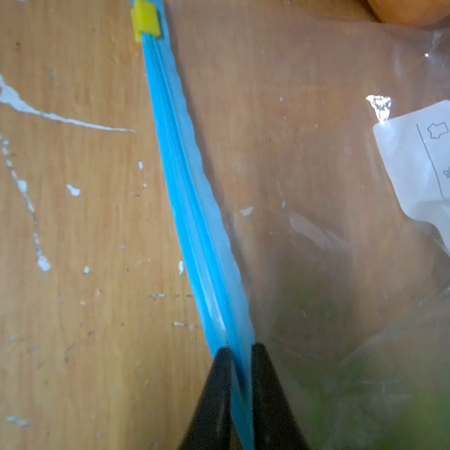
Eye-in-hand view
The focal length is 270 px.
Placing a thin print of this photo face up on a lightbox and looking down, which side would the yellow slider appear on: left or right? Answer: left
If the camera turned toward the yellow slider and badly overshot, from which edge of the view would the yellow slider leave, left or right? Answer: right
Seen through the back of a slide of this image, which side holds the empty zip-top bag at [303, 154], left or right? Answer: left
